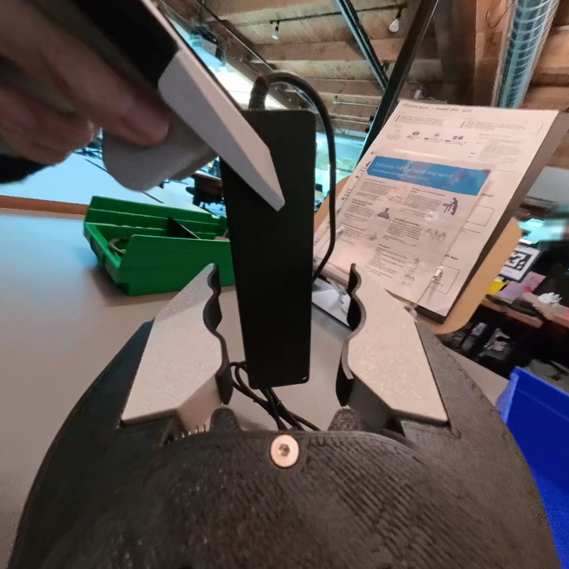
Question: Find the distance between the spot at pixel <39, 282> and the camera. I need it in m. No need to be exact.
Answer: 0.33 meters.

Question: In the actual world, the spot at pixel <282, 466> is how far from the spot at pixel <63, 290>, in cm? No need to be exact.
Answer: 42 centimeters.

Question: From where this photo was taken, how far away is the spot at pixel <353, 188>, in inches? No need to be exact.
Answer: 20 inches.

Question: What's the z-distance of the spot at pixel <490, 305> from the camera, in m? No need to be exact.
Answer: 1.30 meters.

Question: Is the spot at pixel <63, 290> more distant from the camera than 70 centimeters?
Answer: Nope.

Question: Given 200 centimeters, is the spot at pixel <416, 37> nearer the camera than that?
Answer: Yep.

